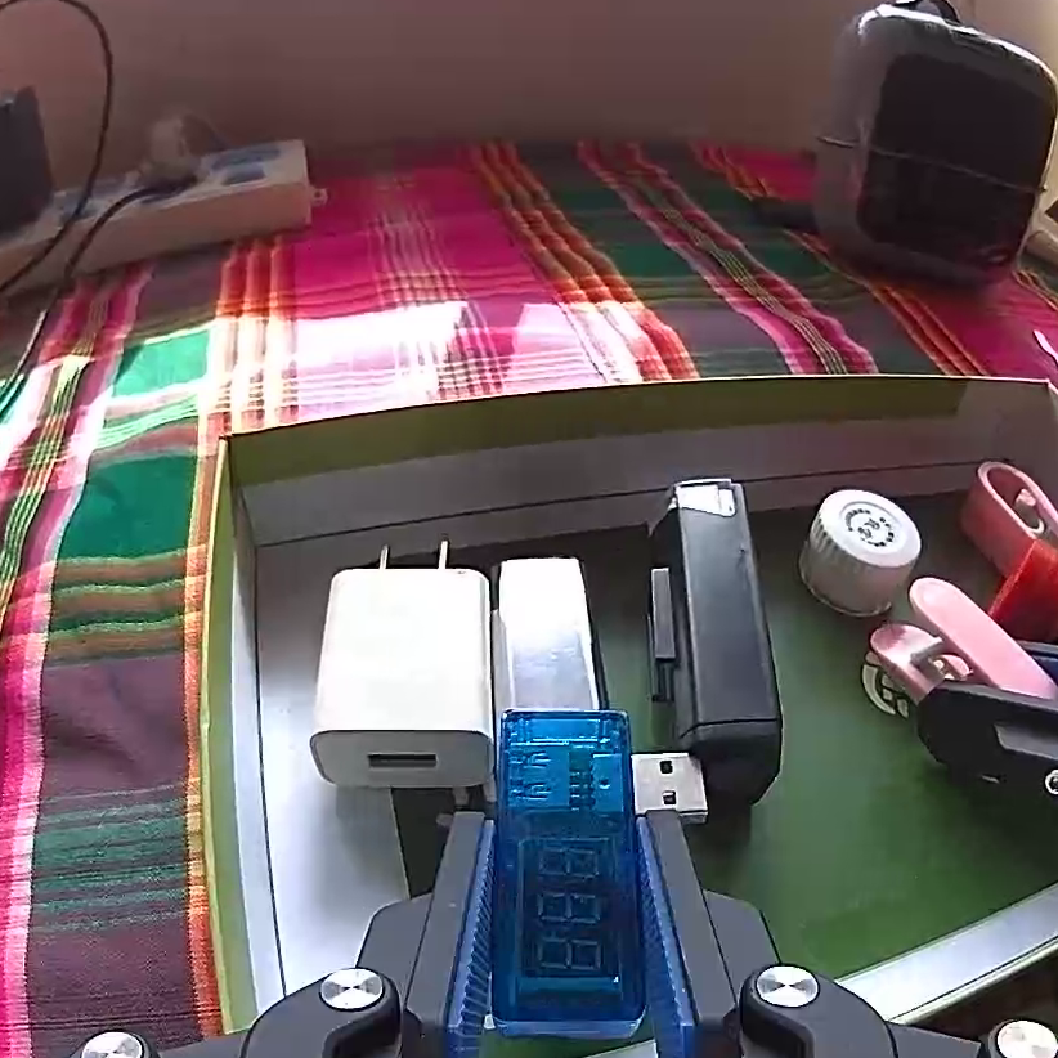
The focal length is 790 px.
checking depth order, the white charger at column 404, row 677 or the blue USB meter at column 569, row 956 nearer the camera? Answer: blue USB meter
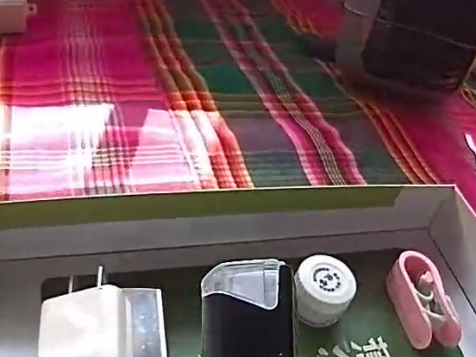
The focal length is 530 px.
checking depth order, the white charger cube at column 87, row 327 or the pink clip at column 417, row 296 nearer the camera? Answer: white charger cube
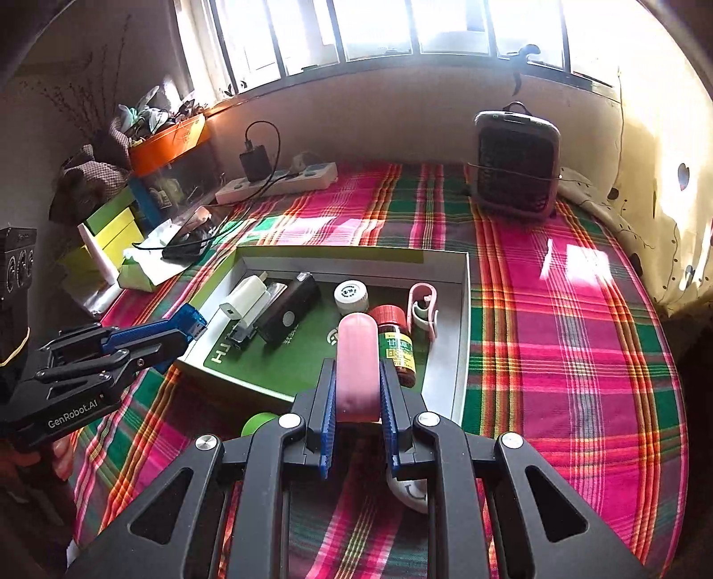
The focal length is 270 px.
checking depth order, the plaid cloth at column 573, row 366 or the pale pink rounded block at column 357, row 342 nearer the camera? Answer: pale pink rounded block
